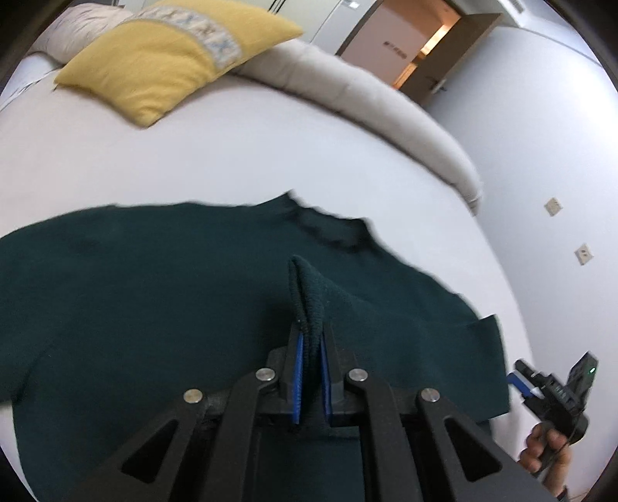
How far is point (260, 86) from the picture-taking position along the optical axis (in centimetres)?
43.8

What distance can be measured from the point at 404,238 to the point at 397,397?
0.912 ft

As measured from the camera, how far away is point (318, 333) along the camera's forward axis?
0.111 metres

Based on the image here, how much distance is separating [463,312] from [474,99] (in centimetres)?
200.8

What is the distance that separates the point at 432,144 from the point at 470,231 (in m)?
0.276

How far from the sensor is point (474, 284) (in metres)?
0.360

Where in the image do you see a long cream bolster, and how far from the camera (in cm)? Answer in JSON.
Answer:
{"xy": [367, 108], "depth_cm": 49.2}

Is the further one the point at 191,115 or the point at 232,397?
the point at 191,115

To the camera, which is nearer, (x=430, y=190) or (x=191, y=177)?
(x=191, y=177)

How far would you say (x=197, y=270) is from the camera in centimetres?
14.8

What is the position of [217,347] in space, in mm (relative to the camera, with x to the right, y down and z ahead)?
(-56, 50, 129)

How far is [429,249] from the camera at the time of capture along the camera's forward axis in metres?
0.333

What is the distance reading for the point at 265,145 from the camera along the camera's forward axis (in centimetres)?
29.0

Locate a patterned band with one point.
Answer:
(210, 36)

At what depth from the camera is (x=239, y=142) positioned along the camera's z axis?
269 mm

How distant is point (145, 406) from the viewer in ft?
0.288

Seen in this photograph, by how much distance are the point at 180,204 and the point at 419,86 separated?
2.284 metres

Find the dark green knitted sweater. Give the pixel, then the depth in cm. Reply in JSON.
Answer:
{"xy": [154, 309], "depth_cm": 12.0}

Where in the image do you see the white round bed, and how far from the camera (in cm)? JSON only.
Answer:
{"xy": [231, 154], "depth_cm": 24.7}

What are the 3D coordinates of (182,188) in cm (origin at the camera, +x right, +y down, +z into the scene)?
(-11.9, -7.1, 18.8)

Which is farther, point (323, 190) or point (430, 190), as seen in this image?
point (430, 190)

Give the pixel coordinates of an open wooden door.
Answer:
[436,58]
